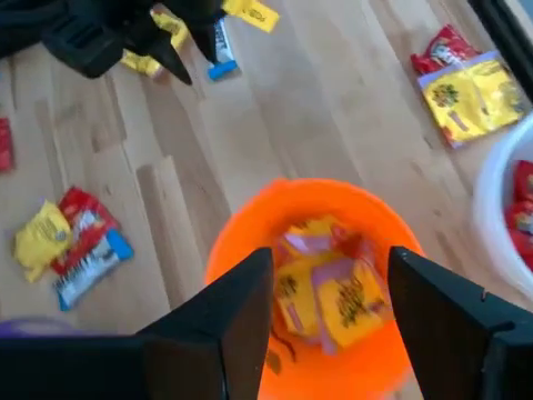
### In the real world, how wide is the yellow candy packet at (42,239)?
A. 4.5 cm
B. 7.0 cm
A

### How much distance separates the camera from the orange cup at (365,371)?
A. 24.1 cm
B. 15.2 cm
A

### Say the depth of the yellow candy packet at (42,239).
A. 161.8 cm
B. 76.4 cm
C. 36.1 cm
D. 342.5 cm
C

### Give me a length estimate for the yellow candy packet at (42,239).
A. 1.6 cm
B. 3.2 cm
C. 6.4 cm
C

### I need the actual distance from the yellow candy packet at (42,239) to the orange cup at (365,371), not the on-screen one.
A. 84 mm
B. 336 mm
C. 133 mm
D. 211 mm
B

